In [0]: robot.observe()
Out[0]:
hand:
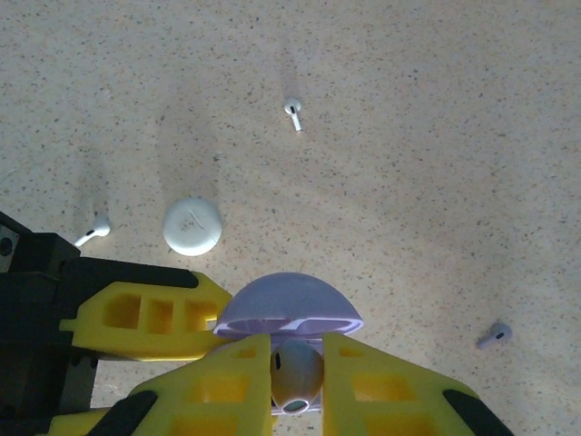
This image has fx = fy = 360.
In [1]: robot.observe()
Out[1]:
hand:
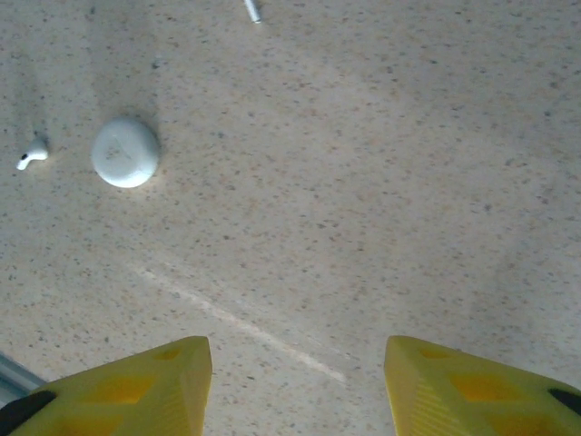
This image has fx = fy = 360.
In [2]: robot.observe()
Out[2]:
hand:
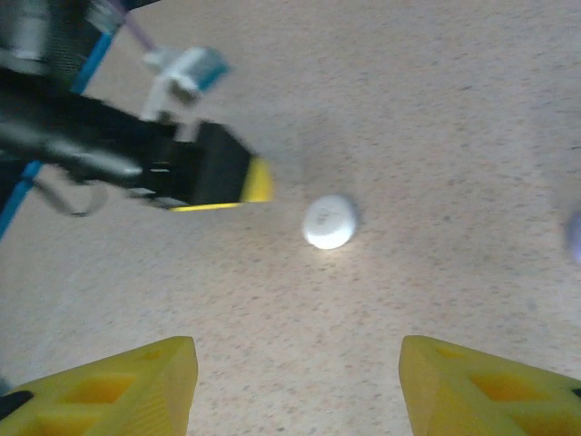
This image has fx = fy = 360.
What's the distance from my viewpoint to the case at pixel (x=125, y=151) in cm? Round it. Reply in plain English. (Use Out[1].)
Roughly 25 cm.
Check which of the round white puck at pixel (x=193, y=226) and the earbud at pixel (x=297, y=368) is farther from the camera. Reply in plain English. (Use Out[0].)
The round white puck lies farther out.
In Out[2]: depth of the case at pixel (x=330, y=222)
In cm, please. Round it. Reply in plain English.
Roughly 30 cm.
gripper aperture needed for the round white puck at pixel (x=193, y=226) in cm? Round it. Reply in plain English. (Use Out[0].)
I'd estimate 5 cm.
